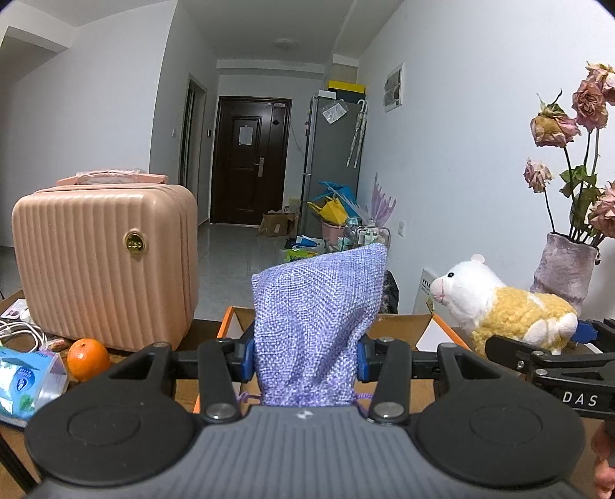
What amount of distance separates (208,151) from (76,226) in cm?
426.9

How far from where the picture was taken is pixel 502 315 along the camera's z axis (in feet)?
0.525

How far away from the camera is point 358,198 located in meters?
2.839

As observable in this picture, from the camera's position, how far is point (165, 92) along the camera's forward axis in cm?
216.7

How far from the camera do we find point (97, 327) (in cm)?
32.4

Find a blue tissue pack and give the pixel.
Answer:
(27, 384)

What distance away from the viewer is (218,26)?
246.0 centimetres

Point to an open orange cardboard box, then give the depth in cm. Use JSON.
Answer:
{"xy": [399, 326], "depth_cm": 43.9}

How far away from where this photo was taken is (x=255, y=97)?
4.039m

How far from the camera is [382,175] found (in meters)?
2.188

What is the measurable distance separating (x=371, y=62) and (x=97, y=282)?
3115 millimetres

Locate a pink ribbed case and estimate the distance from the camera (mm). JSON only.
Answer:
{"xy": [103, 264], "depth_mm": 299}

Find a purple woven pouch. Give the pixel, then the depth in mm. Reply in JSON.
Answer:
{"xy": [313, 326], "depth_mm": 120}

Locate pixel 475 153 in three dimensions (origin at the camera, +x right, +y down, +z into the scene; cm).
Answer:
(72.1, -44.2, 101.5)

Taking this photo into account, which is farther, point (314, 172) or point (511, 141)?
point (314, 172)

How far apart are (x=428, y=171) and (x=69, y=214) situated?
159.3 cm

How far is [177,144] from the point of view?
2811 millimetres

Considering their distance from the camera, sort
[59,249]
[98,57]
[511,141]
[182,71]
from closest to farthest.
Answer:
1. [59,249]
2. [511,141]
3. [98,57]
4. [182,71]

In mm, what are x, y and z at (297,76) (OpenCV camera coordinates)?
(-132, -2872, 3935)

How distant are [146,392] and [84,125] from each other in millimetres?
3145

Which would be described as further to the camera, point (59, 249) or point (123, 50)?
point (123, 50)
